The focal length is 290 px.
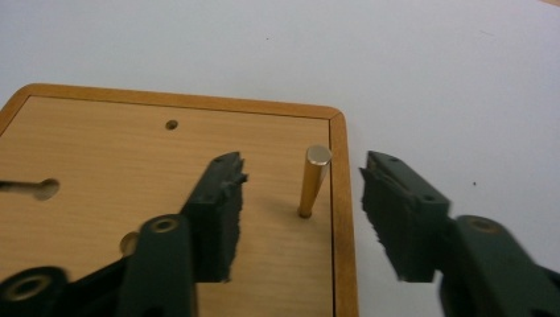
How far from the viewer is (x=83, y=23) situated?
0.21 metres

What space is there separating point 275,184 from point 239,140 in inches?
1.13

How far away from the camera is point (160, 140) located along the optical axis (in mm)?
136

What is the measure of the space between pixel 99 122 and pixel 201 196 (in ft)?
0.33

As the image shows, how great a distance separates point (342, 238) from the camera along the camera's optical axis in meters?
0.12

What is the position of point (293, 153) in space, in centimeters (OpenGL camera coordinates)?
(0.7, 0.2, -13.6)

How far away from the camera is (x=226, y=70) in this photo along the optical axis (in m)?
0.19

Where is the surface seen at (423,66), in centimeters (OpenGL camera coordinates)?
(10.1, 6.4, -20.1)

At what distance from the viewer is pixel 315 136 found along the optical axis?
0.14 metres

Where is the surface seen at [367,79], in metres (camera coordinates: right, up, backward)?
(0.059, 0.052, -0.192)

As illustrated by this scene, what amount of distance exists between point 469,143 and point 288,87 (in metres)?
0.11

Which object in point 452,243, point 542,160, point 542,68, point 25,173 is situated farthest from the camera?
point 542,68

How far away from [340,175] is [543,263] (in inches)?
4.12

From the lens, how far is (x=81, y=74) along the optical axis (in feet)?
0.61

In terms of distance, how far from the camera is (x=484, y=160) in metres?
0.16

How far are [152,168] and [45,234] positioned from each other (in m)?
0.05

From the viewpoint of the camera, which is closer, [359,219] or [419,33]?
[359,219]

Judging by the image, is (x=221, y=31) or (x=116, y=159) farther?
(x=221, y=31)

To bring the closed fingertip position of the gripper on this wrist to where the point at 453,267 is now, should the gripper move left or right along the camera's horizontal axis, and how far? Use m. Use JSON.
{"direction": "right", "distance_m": 0.030}

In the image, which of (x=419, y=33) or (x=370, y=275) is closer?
(x=370, y=275)

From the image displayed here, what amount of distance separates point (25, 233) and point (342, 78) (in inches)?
7.16

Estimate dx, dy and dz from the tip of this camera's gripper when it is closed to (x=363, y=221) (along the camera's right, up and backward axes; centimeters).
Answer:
(3.3, -2.4, -2.9)

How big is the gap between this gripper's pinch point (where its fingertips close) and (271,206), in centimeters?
2.1

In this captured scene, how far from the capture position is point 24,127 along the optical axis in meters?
0.14

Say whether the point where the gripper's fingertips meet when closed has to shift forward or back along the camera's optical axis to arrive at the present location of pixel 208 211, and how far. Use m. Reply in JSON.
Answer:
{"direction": "back", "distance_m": 0.044}

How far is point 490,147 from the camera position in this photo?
0.17m

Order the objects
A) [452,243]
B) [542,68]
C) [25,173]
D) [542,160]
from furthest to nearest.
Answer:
[542,68] → [542,160] → [25,173] → [452,243]
